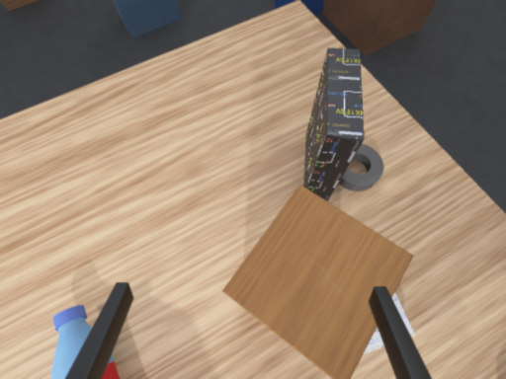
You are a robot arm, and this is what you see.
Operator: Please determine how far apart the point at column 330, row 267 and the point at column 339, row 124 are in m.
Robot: 0.140 meters.
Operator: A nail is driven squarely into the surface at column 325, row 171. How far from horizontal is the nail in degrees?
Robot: 0 degrees.
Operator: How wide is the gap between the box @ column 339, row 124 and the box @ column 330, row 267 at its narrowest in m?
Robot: 0.072 meters.
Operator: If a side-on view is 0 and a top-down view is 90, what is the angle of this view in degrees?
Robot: 66 degrees.
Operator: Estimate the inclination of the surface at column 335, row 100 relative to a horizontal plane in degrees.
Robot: 0 degrees.
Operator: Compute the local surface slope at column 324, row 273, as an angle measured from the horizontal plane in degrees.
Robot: 0 degrees.
